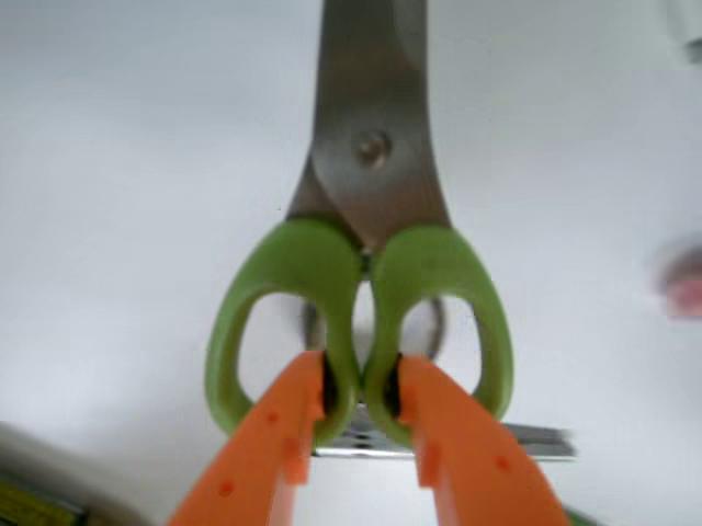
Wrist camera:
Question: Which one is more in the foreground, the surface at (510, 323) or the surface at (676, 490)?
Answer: the surface at (510, 323)

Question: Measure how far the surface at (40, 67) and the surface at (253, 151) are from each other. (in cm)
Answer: approx. 5.5 cm

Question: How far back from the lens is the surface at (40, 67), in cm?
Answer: approx. 9.3 cm

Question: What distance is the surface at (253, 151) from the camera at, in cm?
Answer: approx. 11.1 cm

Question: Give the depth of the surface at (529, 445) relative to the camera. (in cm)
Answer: approx. 16.9 cm

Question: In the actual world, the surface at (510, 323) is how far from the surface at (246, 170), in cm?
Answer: approx. 11.7 cm

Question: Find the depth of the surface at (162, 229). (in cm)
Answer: approx. 11.1 cm

